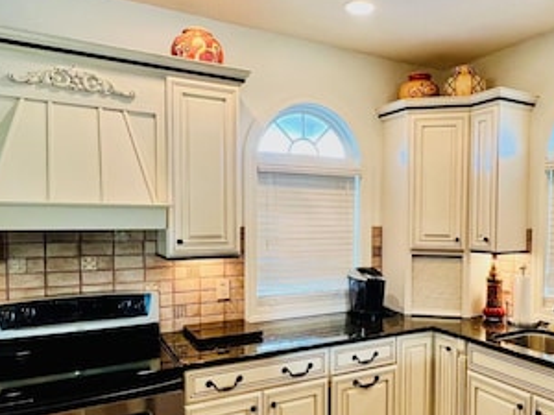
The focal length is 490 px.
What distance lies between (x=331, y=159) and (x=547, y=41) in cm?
164

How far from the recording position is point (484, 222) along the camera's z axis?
3063 millimetres

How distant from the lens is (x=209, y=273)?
3151mm

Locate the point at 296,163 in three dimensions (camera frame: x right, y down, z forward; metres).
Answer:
(0.16, -0.29, 3.44)

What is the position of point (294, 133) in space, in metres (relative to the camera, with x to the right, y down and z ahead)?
(0.16, -0.50, 3.51)

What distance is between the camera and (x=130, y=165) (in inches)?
106

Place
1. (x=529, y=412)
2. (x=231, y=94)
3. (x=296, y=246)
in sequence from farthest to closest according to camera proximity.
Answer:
1. (x=296, y=246)
2. (x=231, y=94)
3. (x=529, y=412)

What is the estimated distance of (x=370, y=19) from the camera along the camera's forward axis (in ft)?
9.93

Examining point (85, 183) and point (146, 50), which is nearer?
point (85, 183)

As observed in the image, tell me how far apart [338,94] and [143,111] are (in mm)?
1422

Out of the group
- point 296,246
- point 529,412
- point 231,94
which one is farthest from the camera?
point 296,246

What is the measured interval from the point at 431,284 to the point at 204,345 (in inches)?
63.2

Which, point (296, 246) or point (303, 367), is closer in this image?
point (303, 367)

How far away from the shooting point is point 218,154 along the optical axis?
289cm

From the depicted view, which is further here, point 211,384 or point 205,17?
point 205,17

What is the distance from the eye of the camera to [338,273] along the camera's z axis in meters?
3.57

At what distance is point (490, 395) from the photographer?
8.31ft

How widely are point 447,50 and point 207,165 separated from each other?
6.37 ft

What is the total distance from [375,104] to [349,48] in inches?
17.0

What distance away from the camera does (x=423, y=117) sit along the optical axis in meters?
3.34

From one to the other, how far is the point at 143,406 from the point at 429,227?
209cm

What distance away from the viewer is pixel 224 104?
9.53 feet

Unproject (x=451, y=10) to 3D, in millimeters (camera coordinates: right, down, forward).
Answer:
(1028, -1141, 2795)
